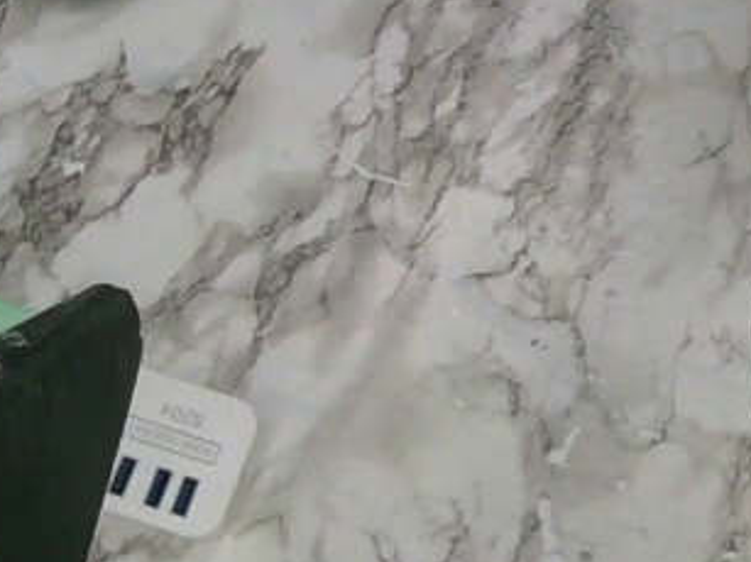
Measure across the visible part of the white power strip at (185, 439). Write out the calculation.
Physical size ≈ 4.8 cm
Edges: (158, 525), (203, 386)
Size in the image = sqrt((203 - 158)^2 + (525 - 386)^2) = 146 px
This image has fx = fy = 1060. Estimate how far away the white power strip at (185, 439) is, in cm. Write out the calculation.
Distance from the camera = focal length * physical size / size in the image = 1060 * 4.8 / 146 = 34.8 cm
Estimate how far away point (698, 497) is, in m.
0.421
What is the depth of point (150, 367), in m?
0.398
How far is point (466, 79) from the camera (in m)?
0.469
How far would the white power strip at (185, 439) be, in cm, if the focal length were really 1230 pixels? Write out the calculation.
Distance from the camera = focal length * physical size / size in the image = 1230 * 4.8 / 146 = 40.4 cm
